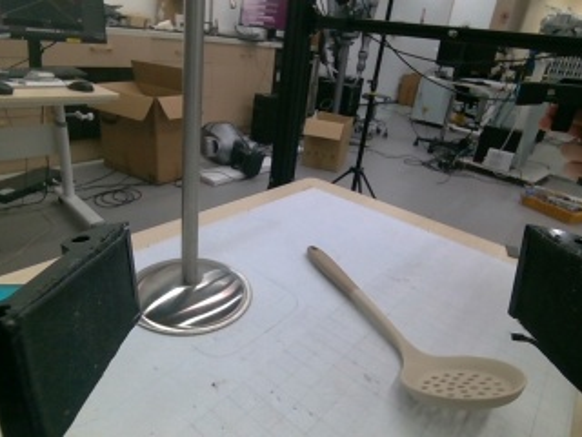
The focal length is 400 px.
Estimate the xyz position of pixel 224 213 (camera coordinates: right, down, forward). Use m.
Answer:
(-0.114, -0.008, 0.676)

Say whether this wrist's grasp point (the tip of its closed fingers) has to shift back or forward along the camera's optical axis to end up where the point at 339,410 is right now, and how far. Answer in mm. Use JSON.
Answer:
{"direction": "forward", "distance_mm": 231}

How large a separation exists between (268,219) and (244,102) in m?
2.842

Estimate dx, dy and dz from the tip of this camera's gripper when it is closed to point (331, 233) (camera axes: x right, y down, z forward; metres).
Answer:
(0.060, 0.018, 0.541)

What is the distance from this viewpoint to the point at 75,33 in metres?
1.645

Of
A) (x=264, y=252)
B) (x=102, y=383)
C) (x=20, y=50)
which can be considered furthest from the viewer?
(x=20, y=50)

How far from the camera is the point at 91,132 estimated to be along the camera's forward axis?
2470 mm

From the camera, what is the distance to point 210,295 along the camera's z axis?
458 mm

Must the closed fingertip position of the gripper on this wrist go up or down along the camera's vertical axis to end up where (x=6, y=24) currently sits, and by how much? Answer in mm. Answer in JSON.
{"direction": "up", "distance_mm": 745}

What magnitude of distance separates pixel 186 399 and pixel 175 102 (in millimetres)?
2108

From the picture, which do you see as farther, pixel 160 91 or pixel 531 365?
pixel 160 91

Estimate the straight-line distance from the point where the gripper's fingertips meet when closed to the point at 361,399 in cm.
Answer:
29.6

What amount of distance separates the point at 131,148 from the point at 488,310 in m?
2.261

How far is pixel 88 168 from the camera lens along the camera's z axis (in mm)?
2459

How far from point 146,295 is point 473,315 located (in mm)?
399

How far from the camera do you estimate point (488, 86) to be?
3598mm

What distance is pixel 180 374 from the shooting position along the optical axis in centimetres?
35.9

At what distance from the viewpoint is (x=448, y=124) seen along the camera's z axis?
154.10 inches

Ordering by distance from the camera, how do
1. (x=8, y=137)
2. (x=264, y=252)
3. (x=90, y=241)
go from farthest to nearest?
(x=8, y=137), (x=264, y=252), (x=90, y=241)

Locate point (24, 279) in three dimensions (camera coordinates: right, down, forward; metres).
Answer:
(-0.317, 0.073, 0.460)

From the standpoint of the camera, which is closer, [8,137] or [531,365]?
[531,365]

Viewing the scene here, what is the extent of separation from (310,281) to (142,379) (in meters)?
0.241

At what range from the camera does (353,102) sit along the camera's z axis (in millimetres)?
3685

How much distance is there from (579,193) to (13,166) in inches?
157.08

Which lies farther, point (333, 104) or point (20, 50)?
point (333, 104)

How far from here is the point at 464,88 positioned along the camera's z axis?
3.762 m

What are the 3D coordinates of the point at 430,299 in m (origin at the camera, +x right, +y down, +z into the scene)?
(0.182, 0.106, 0.519)
